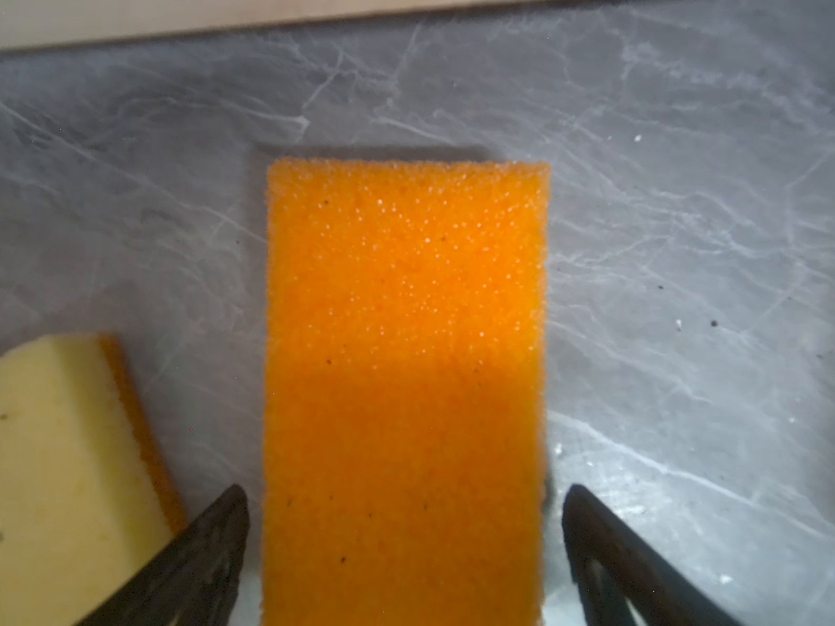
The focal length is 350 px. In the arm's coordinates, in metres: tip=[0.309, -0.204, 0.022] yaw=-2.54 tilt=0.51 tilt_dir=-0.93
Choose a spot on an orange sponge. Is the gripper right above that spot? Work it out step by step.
Orange sponge: pixel (406, 379)
Going straight down, the gripper lands at: (403, 510)
Offset right in the picture: about 0.001 m
Offset up in the picture: about 0.035 m
Picture right, in the arm's axes = (cos(yaw), sin(yaw)) = (cos(-2.54), sin(-2.54)) = (-0.824, -0.566)
Picture up, in the arm's axes = (-sin(yaw), cos(yaw)) = (0.566, -0.824)
Move = offset right * picture right + offset up * picture up = 0.001 * (-0.824, -0.566) + 0.035 * (0.566, -0.824) = (0.019, -0.029) m
Goal = tip + move = (0.309, -0.204) + (0.019, -0.029) = (0.328, -0.233) m
Length of the move = sqrt(0.019^2 + (-0.029)^2) = 0.035 m
Lined up (within 0.02 m)? 0.035 >= 0.02, so no
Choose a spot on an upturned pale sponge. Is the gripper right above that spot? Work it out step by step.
Upturned pale sponge: pixel (27, 477)
Going straight down, the gripper lands at: (403, 510)
Offset right in the picture: about -0.091 m
Offset up in the picture: about 0.013 m
Picture right, in the arm's axes = (cos(yaw), sin(yaw)) = (cos(-2.54), sin(-2.54)) = (-0.824, -0.566)
Picture up, in the arm's axes = (-sin(yaw), cos(yaw)) = (0.566, -0.824)
Move = offset right * picture right + offset up * picture up = -0.091 * (-0.824, -0.566) + 0.013 * (0.566, -0.824) = (0.082, 0.041) m
Goal = tip + move = (0.309, -0.204) + (0.082, 0.041) = (0.391, -0.163) m
Length of the move = sqrt(0.082^2 + 0.041^2) = 0.092 m
Lined up (within 0.02 m)? 0.092 >= 0.02, so no
